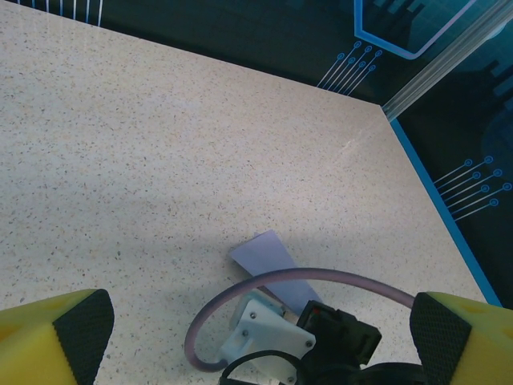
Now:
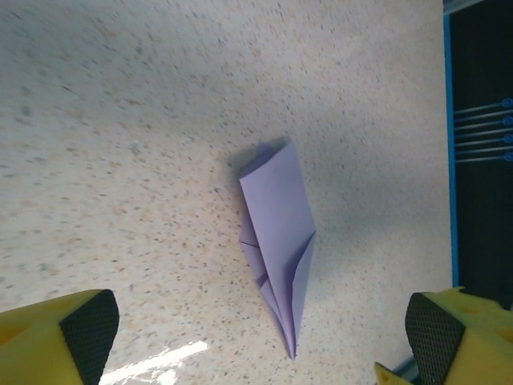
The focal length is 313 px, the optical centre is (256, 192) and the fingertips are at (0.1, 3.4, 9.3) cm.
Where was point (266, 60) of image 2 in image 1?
[246, 193]
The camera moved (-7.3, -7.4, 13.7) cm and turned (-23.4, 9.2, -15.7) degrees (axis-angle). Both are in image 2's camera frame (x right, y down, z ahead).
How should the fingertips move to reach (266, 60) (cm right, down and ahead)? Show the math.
Same point in image 1: (246, 193)
Lens distortion: small
Corrected for the turn = (246, 193) rotated by (23.4, -9.2, 15.7) degrees = (211, 47)
Disparity in x = 211 - 266 = -55 px
Pixels from centre = 211 - 256 = -45 px
Depth = (focal length × move right - pixels from centre × move ahead) / disparity = (313 × (-7.3) - (-45) × 13.7) / (-55) = (-2284.9 - (-616.5)) / (-55) = -1668.4 / (-55) = 30.3 cm
Right of the camera = (x - centre x) × depth / focal length = (266 - 256) × 30.3 / 313 = 1.0 cm
Down from the camera = (y - centre y) × depth / focal length = (60 - 192) × 30.3 / 313 = -12.8 cm
From the fingertips = (right, down, depth) - fingertips = (1.0, -12.8, 30.3) - (0.1, 3.4, 9.3) = (0.9, -16.2, 21.0) cm
Would closing now pinch that exact spot? no
